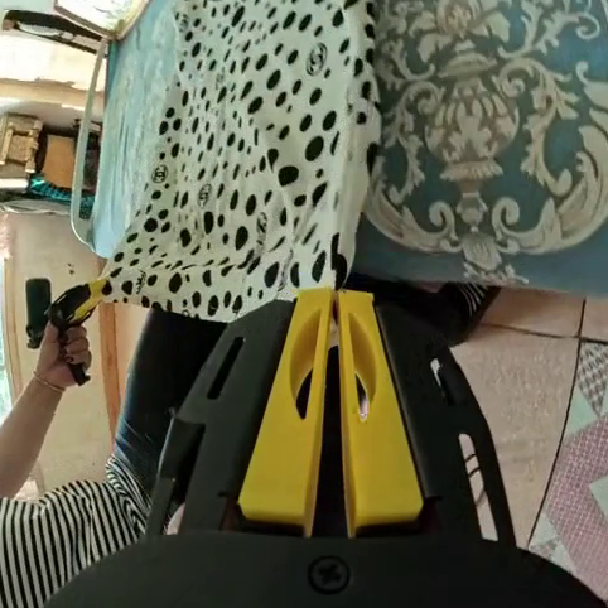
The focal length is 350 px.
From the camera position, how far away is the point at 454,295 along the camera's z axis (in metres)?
0.87

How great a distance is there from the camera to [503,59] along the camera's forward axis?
267 mm

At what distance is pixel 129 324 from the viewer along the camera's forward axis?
4195 millimetres

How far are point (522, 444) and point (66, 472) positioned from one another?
540.4cm

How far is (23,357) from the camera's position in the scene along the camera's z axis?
3808 mm

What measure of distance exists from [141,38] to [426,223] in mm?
1691

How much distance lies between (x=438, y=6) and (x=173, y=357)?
0.71 metres

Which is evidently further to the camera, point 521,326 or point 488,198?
point 521,326

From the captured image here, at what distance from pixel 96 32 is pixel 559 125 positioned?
227.7 centimetres

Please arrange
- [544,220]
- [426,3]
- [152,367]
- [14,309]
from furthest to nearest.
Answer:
1. [14,309]
2. [152,367]
3. [426,3]
4. [544,220]

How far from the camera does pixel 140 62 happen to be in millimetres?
1235

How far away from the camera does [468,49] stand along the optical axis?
11.56 inches

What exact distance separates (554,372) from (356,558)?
1109 mm

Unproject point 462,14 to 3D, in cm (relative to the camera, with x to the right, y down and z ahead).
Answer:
(17.1, -32.4, 29.1)

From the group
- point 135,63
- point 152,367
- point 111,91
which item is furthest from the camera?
point 111,91

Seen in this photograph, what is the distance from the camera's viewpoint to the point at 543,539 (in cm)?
86.1

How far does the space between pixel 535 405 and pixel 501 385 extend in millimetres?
128

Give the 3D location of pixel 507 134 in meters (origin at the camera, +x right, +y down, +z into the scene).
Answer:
(0.188, -0.159, 0.274)

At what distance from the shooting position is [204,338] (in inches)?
26.65

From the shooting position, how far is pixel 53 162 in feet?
9.91

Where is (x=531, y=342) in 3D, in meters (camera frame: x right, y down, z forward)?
(0.683, 0.116, 0.924)

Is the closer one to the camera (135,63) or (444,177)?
(444,177)

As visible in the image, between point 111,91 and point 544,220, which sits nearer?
point 544,220
